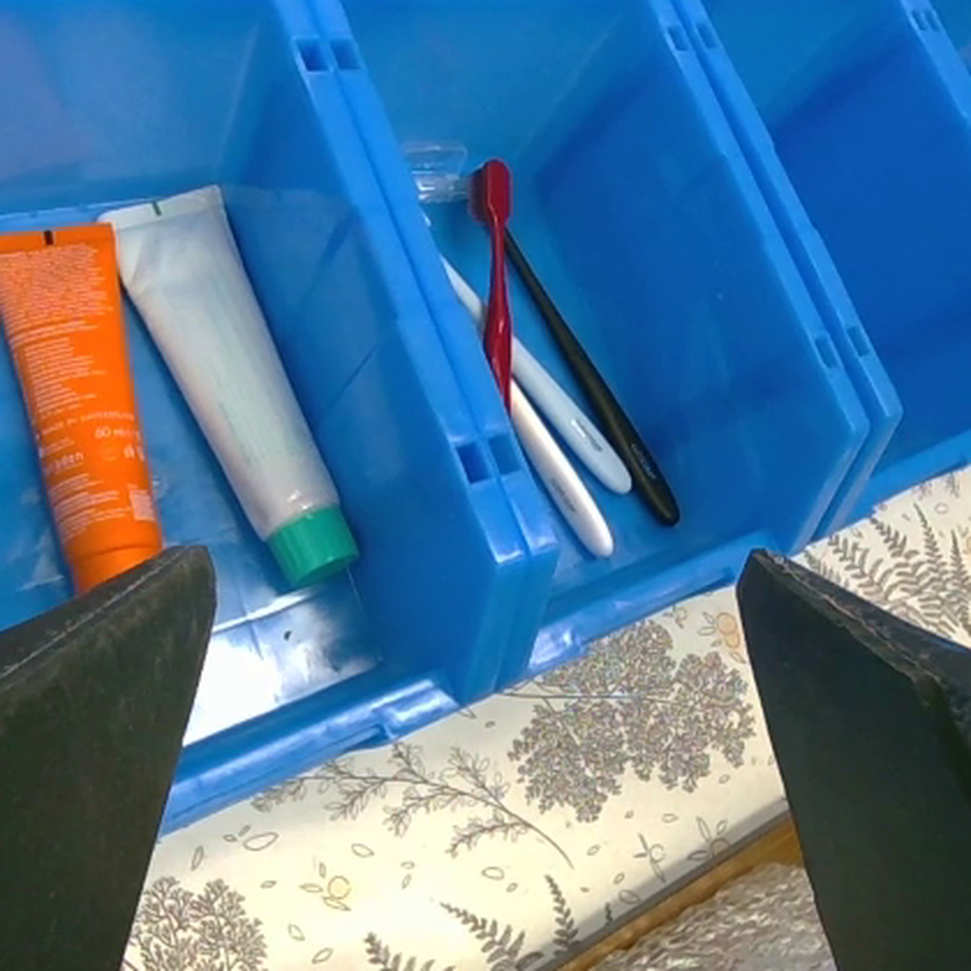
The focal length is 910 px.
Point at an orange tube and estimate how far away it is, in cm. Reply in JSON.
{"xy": [54, 278], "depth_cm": 31.6}
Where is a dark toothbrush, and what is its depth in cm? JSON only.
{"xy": [613, 419], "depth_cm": 40.6}
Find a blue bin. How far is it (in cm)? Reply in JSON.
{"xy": [558, 70], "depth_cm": 36.9}
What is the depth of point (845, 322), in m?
0.34
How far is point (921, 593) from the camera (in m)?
0.47
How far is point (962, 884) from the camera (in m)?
0.08
